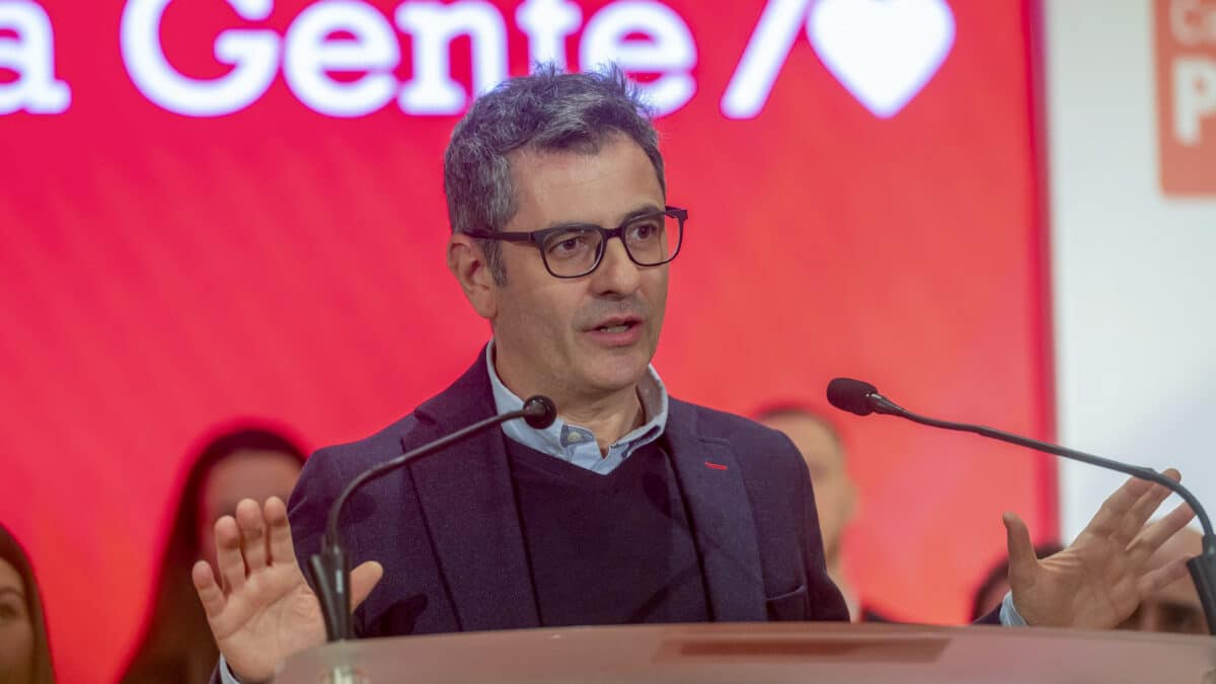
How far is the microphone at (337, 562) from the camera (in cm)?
404.6
